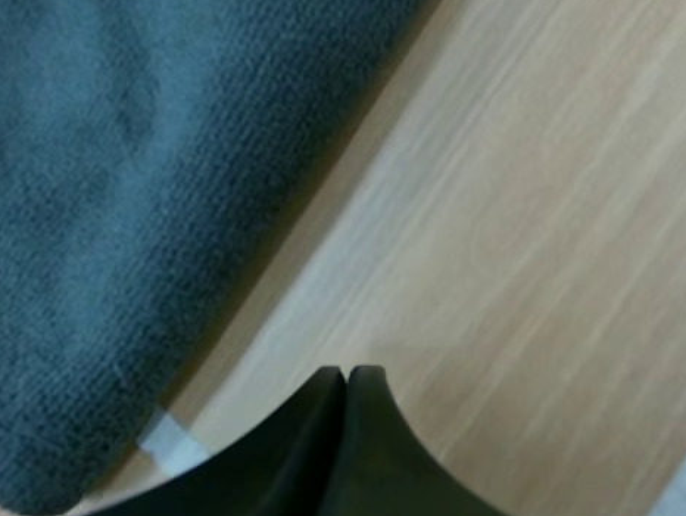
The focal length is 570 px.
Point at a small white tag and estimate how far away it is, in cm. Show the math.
Pixel: (172, 441)
Opposite edges: (154, 462), (186, 431)
Span in the image = sqrt((186 - 154)**2 + (462 - 431)**2) = 45 px
Physical span ~ 1.2 cm
Depth = focal length * physical span / span in the image = 570 * 1.2 / 45 = 15.2 cm
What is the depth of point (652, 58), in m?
0.136
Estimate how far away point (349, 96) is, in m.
0.142
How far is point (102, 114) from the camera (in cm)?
15.4
